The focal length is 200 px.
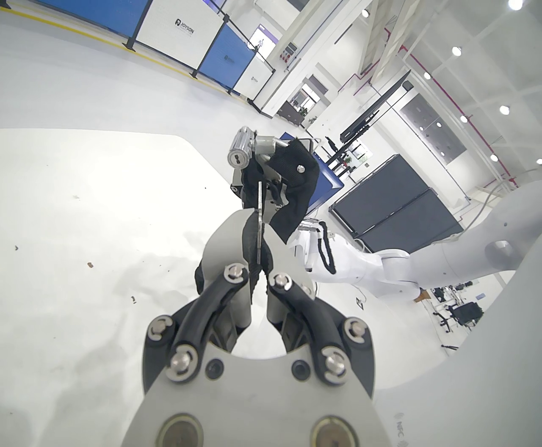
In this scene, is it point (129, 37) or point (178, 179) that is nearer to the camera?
point (178, 179)

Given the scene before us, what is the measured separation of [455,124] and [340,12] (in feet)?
12.601

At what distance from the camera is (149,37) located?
8.600 ft

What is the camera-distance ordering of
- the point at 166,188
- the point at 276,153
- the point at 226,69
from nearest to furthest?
the point at 276,153 → the point at 166,188 → the point at 226,69

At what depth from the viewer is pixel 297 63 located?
4.503m

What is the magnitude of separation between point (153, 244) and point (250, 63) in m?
5.403

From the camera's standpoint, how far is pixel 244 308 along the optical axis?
0.093 m

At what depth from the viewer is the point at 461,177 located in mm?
5045

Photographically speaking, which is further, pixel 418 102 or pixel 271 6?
pixel 418 102

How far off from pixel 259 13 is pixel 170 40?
8.775ft

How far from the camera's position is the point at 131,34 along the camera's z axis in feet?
7.845

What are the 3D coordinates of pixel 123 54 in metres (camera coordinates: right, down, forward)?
(-1.701, -2.173, 2.362)

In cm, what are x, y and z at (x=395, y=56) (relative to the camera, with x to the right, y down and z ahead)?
(362.1, -453.3, 499.6)

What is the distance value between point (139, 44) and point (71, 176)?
12.225ft

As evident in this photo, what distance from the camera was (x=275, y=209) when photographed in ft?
0.806

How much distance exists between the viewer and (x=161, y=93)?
2394 mm

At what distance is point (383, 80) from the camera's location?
527.4cm

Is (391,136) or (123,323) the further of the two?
(391,136)

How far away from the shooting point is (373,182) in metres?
3.539

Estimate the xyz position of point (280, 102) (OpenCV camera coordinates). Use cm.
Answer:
(57.3, -332.0, 532.3)

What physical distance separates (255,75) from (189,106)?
2897mm

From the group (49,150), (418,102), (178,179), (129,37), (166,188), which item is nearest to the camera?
(49,150)

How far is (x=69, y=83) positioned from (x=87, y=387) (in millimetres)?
2182
